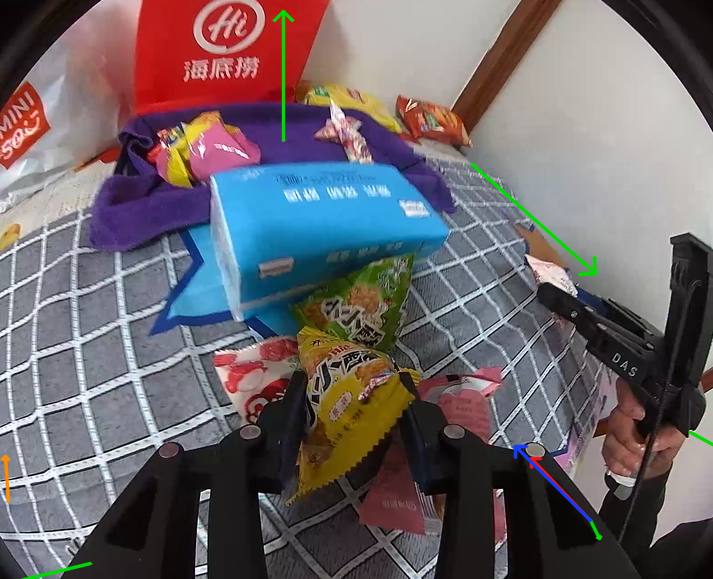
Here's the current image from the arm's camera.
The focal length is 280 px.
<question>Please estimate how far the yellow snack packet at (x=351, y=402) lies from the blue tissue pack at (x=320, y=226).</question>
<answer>0.097 m</answer>
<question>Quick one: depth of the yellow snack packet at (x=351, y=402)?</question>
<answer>0.091 m</answer>
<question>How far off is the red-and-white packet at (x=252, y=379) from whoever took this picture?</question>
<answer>0.131 m</answer>
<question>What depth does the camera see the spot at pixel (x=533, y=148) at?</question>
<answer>0.483 m</answer>
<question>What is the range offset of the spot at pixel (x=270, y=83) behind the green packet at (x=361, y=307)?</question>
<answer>0.124 m</answer>
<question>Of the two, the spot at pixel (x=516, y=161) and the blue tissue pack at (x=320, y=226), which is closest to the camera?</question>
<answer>the blue tissue pack at (x=320, y=226)</answer>
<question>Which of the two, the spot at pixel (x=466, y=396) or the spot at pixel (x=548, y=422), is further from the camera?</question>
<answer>the spot at pixel (x=548, y=422)</answer>
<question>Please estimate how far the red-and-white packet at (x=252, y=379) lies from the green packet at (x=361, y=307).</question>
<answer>0.072 m</answer>
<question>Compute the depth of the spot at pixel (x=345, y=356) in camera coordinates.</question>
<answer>0.108 m</answer>
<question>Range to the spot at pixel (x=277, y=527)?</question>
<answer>0.096 m</answer>
